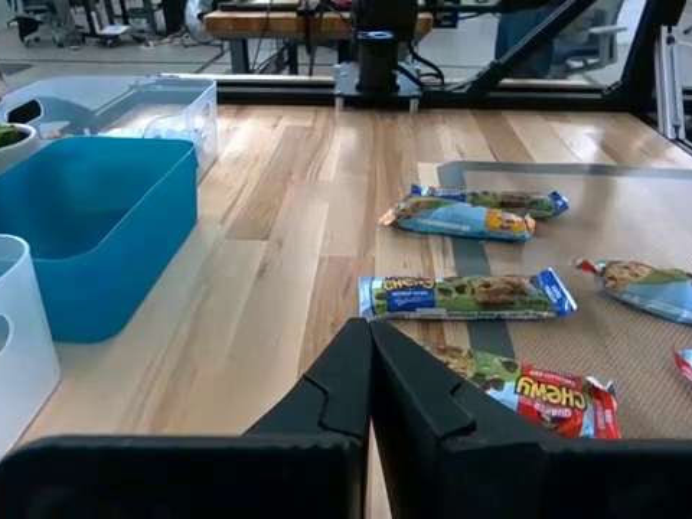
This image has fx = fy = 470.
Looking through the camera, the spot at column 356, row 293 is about 0.337 meters away.
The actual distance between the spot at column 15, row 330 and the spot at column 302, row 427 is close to 0.228 meters.
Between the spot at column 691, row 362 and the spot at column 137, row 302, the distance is 0.344 meters.
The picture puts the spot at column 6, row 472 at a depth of 0.032 meters.
